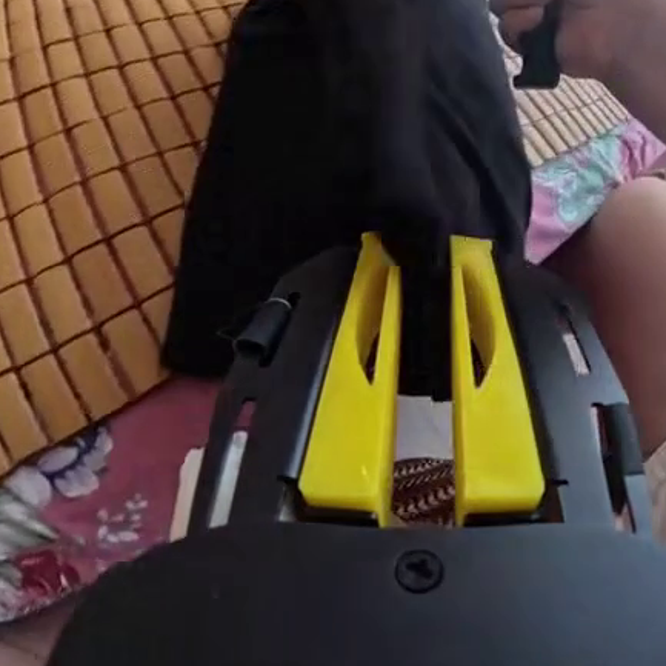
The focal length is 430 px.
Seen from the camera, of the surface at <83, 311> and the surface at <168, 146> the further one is the surface at <168, 146>.
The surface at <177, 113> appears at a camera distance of 224 millimeters.
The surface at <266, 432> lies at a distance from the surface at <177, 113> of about 218 millimeters.
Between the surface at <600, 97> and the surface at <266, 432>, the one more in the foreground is the surface at <266, 432>.
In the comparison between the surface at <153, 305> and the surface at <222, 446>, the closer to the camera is the surface at <222, 446>.
